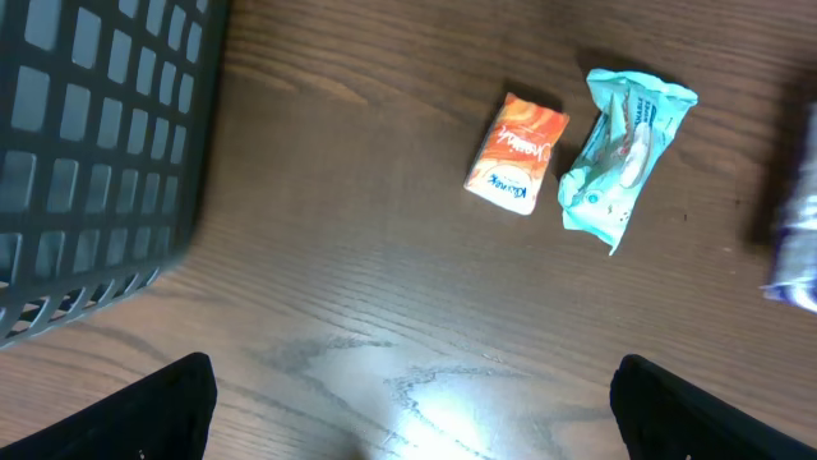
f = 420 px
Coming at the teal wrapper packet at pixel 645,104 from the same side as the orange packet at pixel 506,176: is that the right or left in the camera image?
left

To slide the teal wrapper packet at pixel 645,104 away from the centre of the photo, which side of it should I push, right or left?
left

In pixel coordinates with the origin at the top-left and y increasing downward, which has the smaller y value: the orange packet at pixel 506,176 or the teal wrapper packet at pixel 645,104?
the teal wrapper packet

